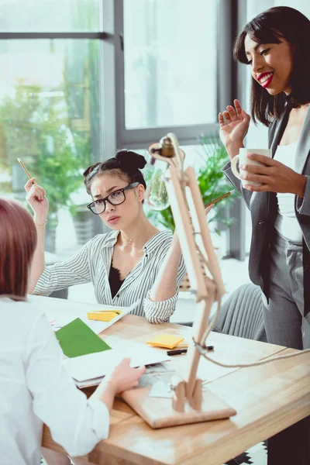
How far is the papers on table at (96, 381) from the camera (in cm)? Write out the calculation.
Edges: (78, 388), (170, 367)
Real span across the line of sight: about 21.6 cm
Apparent span = sqrt((170 - 78)^2 + (388 - 367)^2) = 94 px
Focal length: about 680 px
Distance from the camera = focal length * real span / apparent span = 680 * 21.6 / 94 = 156.3 cm
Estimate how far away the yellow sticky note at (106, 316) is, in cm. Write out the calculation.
Edges: (87, 313), (120, 313)
Real span across the line of sight: about 10.2 cm
Apparent span = 120 - 87 = 33 px
Distance from the camera = focal length * real span / apparent span = 680 * 10.2 / 33 = 210.2 cm
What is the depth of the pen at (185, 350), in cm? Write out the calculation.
Edges: (166, 353), (213, 348)
Real span across the line of sight: about 12.2 cm
Apparent span = sqrt((213 - 166)^2 + (353 - 348)^2) = 47 px
Distance from the camera = focal length * real span / apparent span = 680 * 12.2 / 47 = 176.5 cm
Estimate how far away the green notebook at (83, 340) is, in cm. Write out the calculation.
Edges: (77, 318), (98, 352)
Real span across the line of sight: about 10.5 cm
Apparent span = sqrt((98 - 77)^2 + (352 - 318)^2) = 40 px
Distance from the camera = focal length * real span / apparent span = 680 * 10.5 / 40 = 178.5 cm
